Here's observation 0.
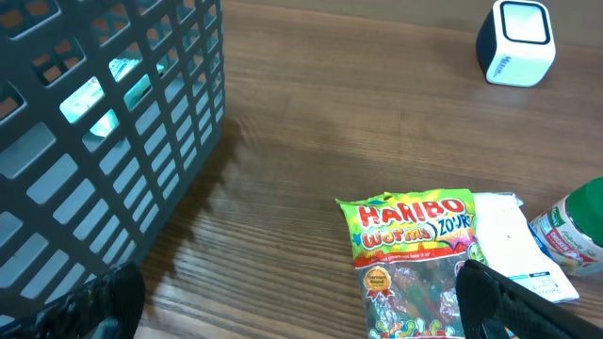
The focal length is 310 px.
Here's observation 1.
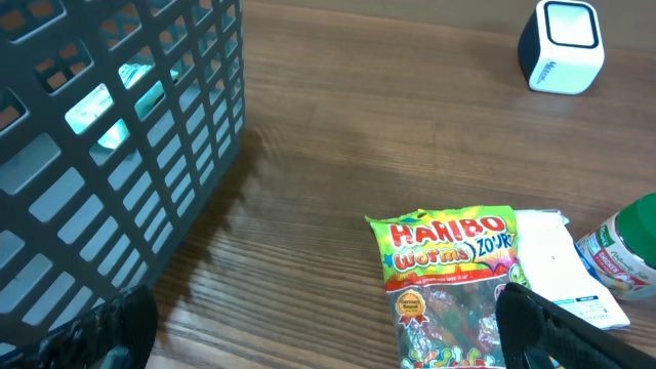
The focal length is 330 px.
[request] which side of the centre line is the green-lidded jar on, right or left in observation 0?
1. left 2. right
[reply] 2
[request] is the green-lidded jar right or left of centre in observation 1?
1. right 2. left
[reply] 1
